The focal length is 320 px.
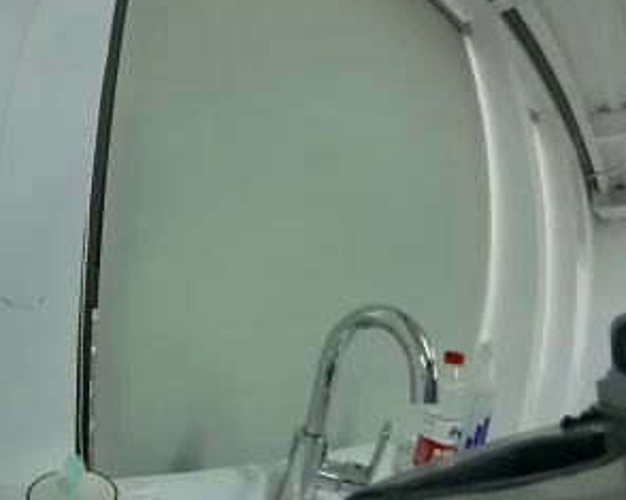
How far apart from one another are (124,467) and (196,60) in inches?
29.23

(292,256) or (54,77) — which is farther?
(292,256)

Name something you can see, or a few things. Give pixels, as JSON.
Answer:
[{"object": "cup", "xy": [73, 494]}]

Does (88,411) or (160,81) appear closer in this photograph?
(88,411)

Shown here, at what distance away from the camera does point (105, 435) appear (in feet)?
1.14

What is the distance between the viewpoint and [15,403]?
0.588 feet

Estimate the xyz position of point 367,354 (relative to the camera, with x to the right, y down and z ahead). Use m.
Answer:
(0.139, 0.242, 0.791)

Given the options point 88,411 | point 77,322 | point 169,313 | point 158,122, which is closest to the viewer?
point 77,322

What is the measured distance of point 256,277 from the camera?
0.59 m

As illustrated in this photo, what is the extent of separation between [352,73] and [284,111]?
12.98 inches

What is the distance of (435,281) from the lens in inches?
42.11

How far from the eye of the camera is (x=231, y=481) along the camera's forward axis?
0.31 m

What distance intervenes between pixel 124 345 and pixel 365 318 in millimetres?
335

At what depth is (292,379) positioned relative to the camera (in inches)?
24.35

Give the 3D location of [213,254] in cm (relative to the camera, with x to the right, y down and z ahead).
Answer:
(-16.1, 0.3, 53.1)

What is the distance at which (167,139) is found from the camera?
0.51 m

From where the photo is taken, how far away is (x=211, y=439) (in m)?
0.47

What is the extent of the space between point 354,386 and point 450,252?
629 mm
